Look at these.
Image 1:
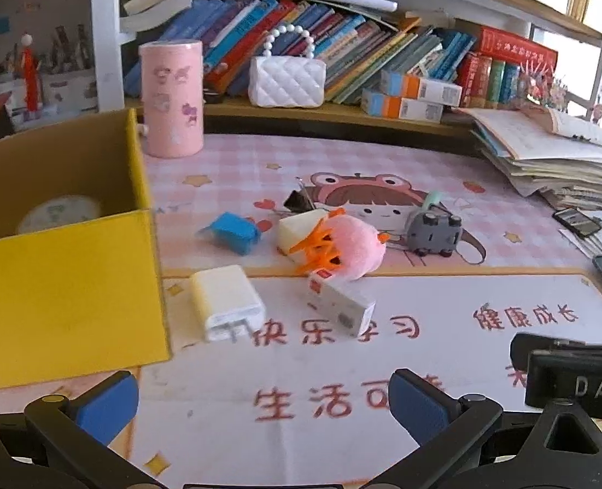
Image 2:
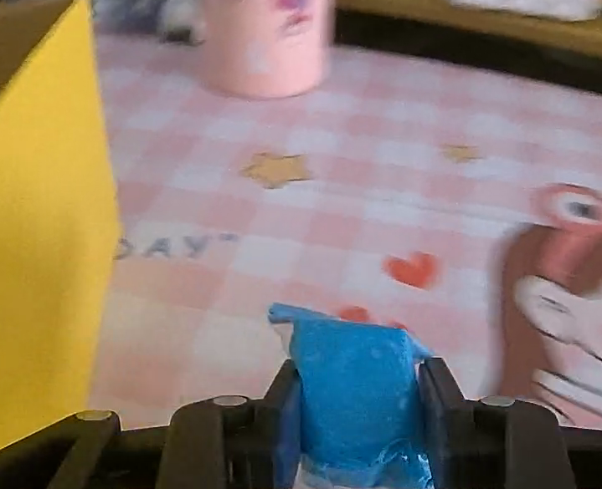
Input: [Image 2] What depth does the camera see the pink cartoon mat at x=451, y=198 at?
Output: 33 centimeters
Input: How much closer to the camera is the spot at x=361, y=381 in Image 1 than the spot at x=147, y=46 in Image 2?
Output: 20 centimeters
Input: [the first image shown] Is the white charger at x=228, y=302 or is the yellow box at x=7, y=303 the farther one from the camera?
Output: the white charger
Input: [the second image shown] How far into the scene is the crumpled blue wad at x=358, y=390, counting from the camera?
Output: 13 centimeters
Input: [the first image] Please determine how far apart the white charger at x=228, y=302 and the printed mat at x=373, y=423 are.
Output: 13 centimeters
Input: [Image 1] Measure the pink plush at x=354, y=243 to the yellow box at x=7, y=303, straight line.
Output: 25 centimeters
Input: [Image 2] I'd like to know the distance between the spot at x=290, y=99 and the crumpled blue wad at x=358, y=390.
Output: 30 centimeters
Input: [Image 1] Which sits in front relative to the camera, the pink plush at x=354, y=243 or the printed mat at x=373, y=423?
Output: the printed mat
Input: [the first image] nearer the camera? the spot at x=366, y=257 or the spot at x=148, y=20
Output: the spot at x=366, y=257
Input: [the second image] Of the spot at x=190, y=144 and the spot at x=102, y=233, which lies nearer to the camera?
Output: the spot at x=102, y=233
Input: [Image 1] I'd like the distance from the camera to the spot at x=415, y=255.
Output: 41 centimeters
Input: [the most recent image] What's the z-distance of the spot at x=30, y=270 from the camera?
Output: 17 centimeters
